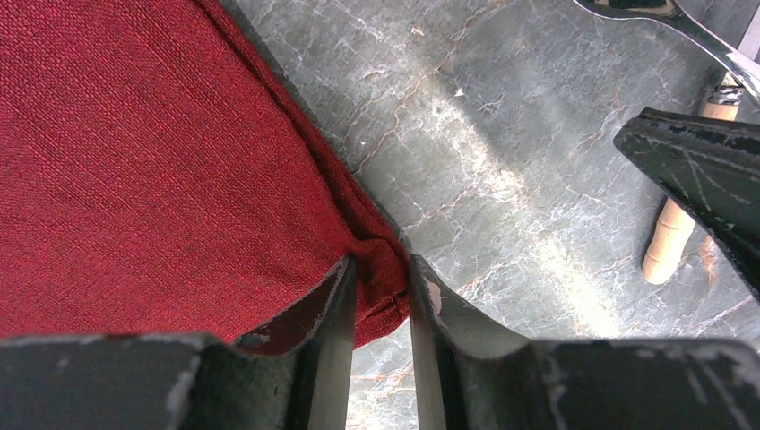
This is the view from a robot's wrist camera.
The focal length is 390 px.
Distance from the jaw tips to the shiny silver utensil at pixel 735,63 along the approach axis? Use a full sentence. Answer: The shiny silver utensil at pixel 735,63 lies ahead of the gripper tips, along the gripper axis, by 0.038 m.
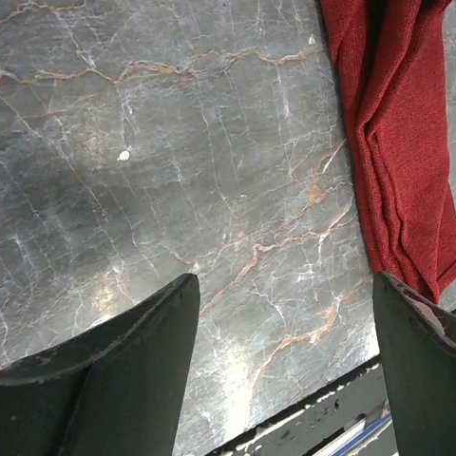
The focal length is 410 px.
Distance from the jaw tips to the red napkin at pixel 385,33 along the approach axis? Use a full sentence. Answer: The red napkin at pixel 385,33 lies ahead of the gripper tips, along the gripper axis, by 0.103 m.
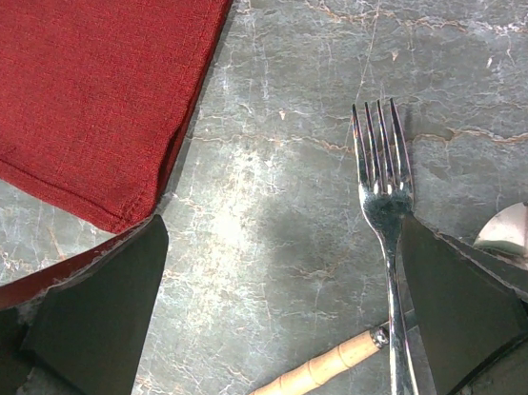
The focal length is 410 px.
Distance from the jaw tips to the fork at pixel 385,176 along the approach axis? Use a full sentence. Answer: The fork at pixel 385,176 lies ahead of the gripper tips, along the gripper axis, by 0.034 m.
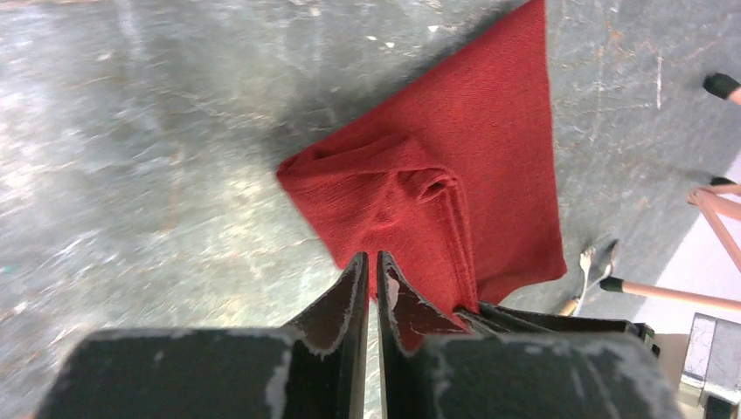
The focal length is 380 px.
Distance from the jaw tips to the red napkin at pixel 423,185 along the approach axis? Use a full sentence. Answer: The red napkin at pixel 423,185 lies ahead of the gripper tips, along the gripper axis, by 0.038 m.
